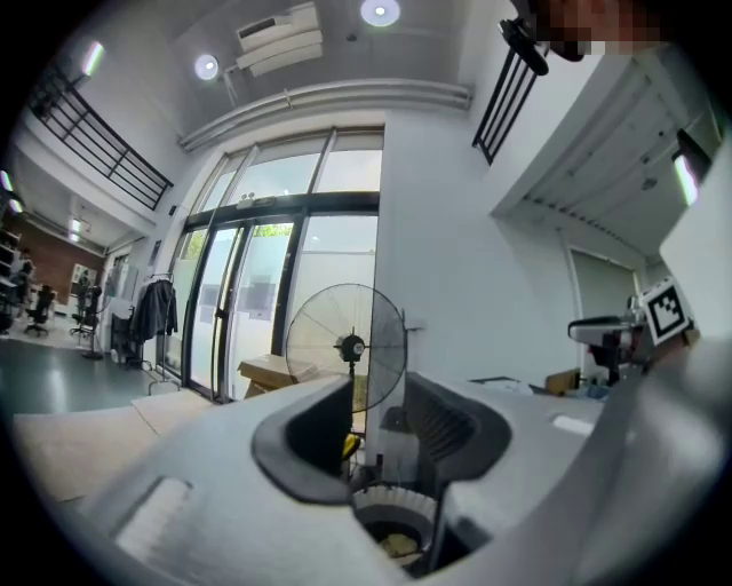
Can you estimate how far point (219, 220) is from point (397, 152) (meters)? No need to be exact.

roughly 2.8 meters

What is the depth value of point (219, 220) (meters)? No need to be exact.

roughly 2.1 meters

Length of the straight line joining point (265, 303) and point (313, 153) (meters)? No need to be exact.

roughly 2.5 meters

Kindly provide the distance between point (261, 156) and point (235, 382). [meters] No need to be exact.

roughly 3.8 meters

Which is the far one, point (397, 152) or point (313, 153)?

point (313, 153)

